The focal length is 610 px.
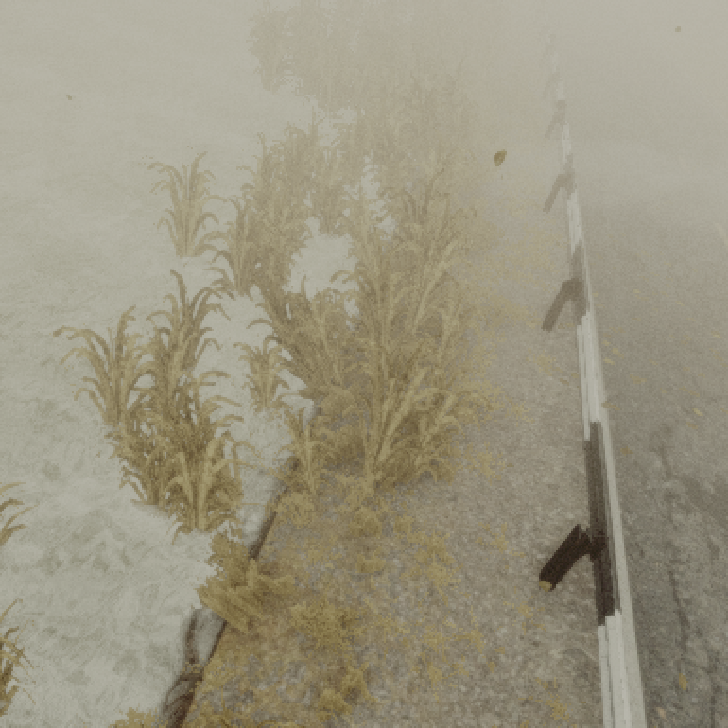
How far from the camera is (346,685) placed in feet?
15.7

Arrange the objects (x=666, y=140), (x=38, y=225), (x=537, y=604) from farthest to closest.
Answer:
(x=666, y=140), (x=38, y=225), (x=537, y=604)

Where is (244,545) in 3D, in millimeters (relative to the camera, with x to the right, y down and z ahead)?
(-1252, 1919, 6209)

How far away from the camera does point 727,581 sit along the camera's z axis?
652cm

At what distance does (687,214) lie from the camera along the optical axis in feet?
50.2

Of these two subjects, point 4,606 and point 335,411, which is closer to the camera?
point 4,606

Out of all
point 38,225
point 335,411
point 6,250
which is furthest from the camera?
point 38,225

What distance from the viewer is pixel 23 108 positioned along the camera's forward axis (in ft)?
44.9

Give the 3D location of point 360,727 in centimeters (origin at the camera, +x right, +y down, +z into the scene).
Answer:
(-3, 299, 477)

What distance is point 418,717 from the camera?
194 inches

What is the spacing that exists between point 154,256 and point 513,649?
327 inches

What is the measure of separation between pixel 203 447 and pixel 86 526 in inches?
70.3

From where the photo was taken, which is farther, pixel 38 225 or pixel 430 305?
pixel 38 225

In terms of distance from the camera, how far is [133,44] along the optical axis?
18481 mm

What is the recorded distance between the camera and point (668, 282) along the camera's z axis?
12079mm

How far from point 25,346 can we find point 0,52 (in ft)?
38.6

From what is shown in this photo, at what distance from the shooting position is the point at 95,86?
51.0ft

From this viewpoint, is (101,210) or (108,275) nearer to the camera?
(108,275)

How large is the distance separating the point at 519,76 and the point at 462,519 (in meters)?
19.7

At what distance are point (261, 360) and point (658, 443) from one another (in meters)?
5.41

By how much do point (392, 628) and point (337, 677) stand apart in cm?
71

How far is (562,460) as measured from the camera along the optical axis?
25.5 ft

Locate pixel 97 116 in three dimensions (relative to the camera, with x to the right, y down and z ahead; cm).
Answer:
(-611, -561, 1425)
